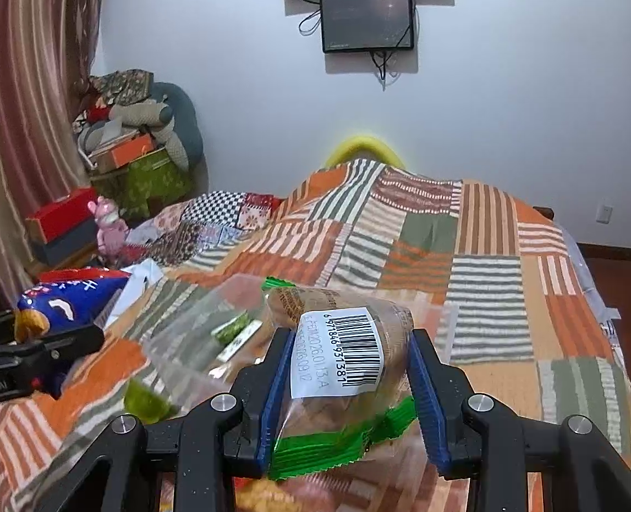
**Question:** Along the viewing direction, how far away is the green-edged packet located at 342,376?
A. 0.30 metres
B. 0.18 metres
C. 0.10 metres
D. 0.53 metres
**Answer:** C

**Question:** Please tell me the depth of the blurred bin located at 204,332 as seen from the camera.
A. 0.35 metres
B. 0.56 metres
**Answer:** A

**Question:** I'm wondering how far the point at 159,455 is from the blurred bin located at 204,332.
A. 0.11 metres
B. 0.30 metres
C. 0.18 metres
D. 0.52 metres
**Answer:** B

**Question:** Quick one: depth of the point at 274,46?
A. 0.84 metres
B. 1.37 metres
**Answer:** B

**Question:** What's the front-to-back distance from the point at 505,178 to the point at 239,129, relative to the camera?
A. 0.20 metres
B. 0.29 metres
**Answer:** B

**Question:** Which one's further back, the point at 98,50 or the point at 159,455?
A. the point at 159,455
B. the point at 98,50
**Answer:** B

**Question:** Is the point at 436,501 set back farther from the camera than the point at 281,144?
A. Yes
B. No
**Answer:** B

